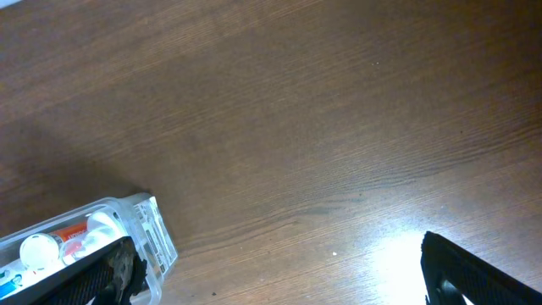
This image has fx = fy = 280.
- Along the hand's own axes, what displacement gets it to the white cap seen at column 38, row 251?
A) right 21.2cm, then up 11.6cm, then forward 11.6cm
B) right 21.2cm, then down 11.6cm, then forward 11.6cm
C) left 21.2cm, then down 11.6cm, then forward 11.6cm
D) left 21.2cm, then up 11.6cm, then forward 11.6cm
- C)
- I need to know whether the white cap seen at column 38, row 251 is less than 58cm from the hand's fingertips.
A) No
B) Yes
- B)
